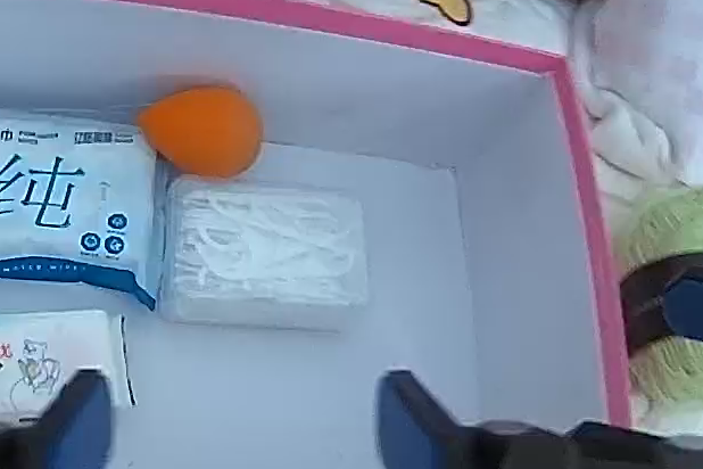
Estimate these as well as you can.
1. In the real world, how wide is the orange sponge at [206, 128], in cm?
5.2 centimeters
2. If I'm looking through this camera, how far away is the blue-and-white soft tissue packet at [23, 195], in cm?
35.6 centimeters
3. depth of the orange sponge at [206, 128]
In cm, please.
36.5 centimeters
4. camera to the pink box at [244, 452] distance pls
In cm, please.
34.9 centimeters
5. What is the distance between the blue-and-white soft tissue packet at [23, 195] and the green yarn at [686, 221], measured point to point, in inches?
12.8 inches
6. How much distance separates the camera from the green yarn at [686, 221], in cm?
39.5 centimeters
